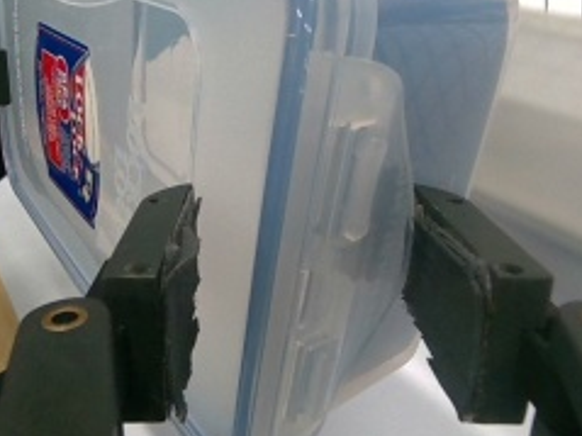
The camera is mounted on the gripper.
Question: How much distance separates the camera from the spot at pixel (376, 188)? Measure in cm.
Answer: Approximately 9.2 cm.

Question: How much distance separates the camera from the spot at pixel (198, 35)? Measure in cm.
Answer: Approximately 10.0 cm.

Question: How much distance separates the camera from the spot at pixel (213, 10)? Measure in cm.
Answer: Approximately 9.3 cm.

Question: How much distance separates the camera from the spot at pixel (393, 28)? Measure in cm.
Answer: Approximately 8.9 cm.

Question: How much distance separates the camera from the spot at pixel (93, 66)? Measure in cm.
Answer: Approximately 16.5 cm.

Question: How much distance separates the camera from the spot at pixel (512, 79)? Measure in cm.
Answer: Approximately 34.3 cm.

